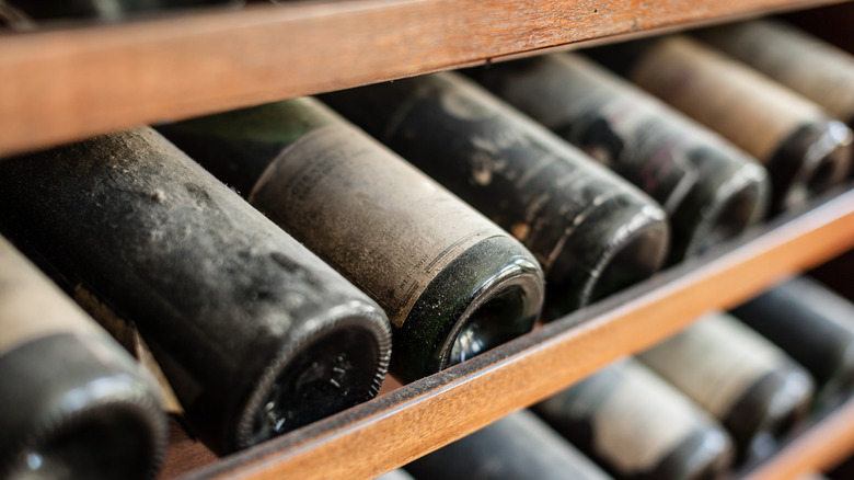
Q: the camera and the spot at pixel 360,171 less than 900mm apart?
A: Yes.
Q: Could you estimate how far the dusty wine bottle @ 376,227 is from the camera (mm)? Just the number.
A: 536
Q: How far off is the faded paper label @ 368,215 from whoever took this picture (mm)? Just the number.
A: 538
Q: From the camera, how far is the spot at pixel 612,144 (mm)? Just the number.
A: 695
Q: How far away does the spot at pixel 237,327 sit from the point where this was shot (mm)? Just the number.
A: 461
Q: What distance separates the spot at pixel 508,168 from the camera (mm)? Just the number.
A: 621
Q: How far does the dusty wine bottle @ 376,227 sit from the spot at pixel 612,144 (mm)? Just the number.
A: 215
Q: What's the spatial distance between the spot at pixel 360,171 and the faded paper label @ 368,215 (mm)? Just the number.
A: 25
